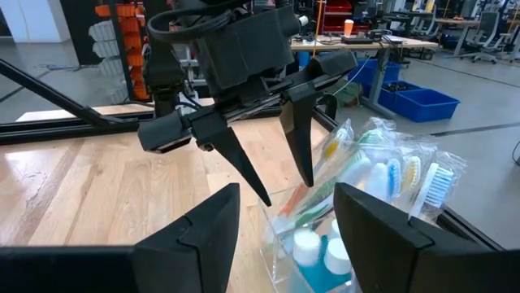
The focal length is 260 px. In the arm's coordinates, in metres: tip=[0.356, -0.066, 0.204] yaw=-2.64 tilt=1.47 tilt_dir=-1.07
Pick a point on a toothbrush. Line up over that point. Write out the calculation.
Toothbrush: pixel (435, 186)
Where the gripper would land: below the picture
Gap right in the picture ~ 0.110 m
Gap up in the picture ~ 0.059 m
Picture right, in the arm's axes = (cos(yaw), sin(yaw)) = (cos(-2.64), sin(-2.64)) = (-0.877, -0.481)
Picture up, in the arm's axes = (-sin(yaw), cos(yaw)) = (0.481, -0.877)
Move = gap right * picture right + gap up * picture up = 0.110 * (-0.877, -0.481) + 0.059 * (0.481, -0.877) = (-0.068, -0.105) m
New position = tip + move = (0.356, -0.066) + (-0.068, -0.105) = (0.288, -0.171) m
Distance to move = sqrt((-0.068)**2 + (-0.105)**2) = 0.125 m
Lined up to begin with (within 0.02 m)? 0.125 >= 0.02, so no
